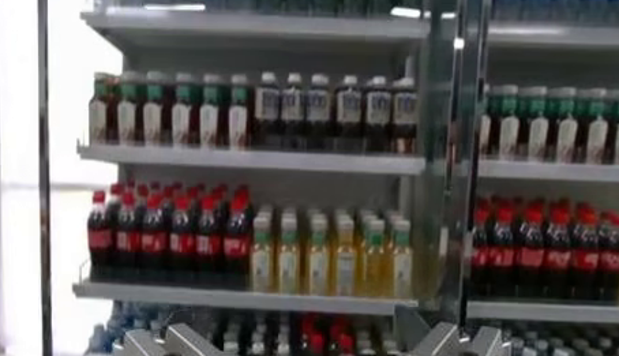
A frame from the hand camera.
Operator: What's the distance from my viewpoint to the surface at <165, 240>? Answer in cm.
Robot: The surface at <165, 240> sits about 112.6 centimetres away.
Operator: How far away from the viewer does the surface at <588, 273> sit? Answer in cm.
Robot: Somewhere near 117.4 centimetres.
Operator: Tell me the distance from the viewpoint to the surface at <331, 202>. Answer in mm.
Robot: Depth: 1449 millimetres.
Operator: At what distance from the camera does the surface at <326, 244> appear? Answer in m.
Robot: Depth: 1.161 metres.
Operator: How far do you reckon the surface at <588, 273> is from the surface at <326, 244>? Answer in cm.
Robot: approx 67.5 centimetres
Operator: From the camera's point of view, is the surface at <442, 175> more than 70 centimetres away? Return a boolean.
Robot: true
